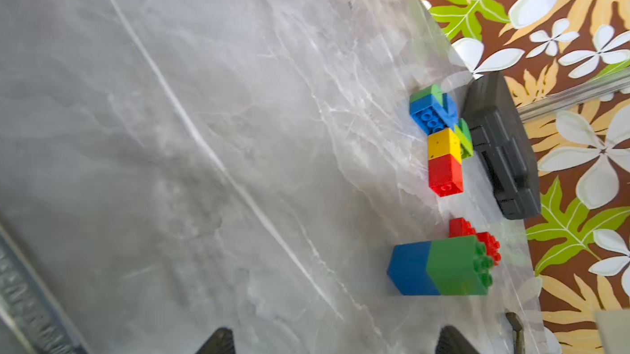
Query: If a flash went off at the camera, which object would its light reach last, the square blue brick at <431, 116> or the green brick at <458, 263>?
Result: the square blue brick
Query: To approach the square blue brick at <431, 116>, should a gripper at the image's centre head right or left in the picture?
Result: right
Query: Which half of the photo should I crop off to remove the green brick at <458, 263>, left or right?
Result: right
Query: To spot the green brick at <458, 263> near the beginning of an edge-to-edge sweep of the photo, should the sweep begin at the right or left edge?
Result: right
